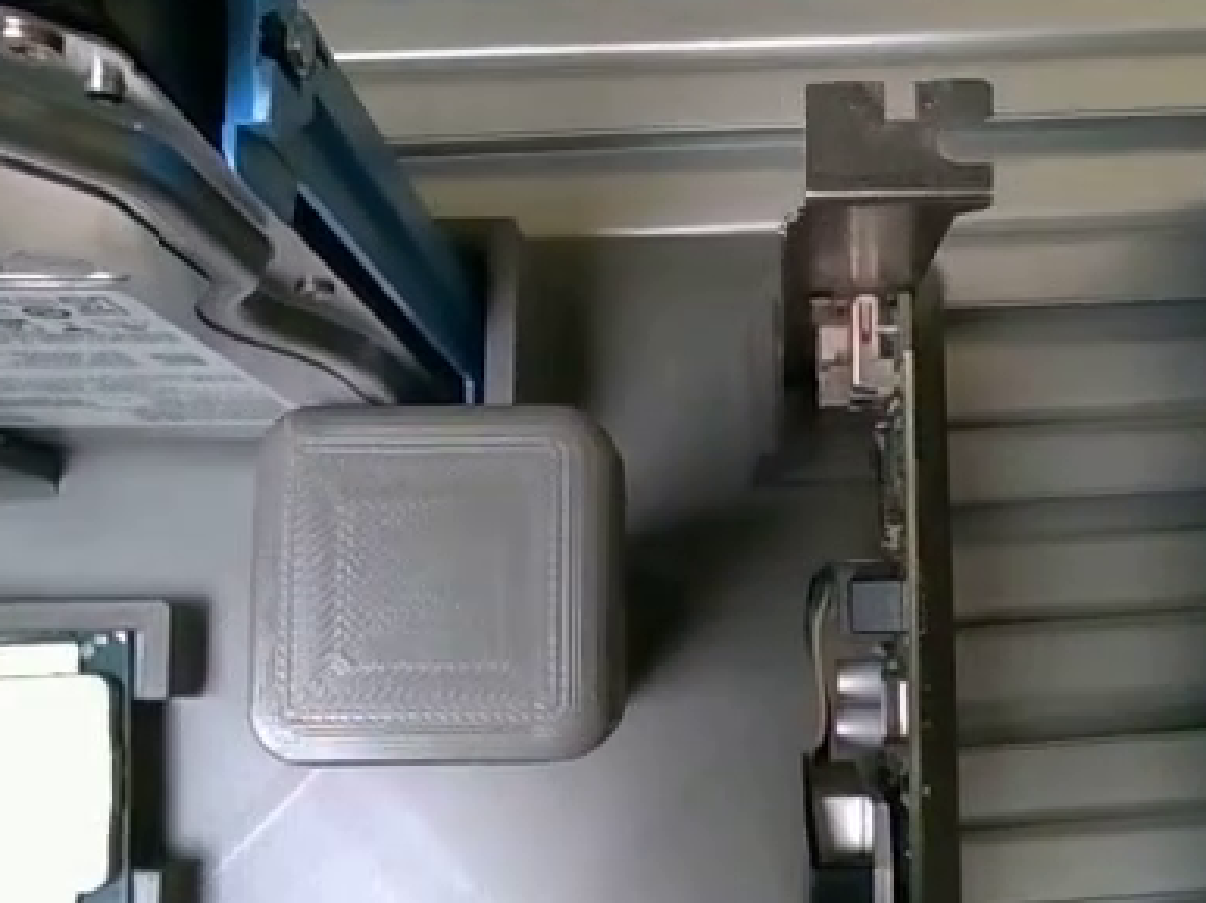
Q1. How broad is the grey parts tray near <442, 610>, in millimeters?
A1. Approximately 29 mm

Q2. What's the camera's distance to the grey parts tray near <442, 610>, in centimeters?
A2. Approximately 9.6 cm

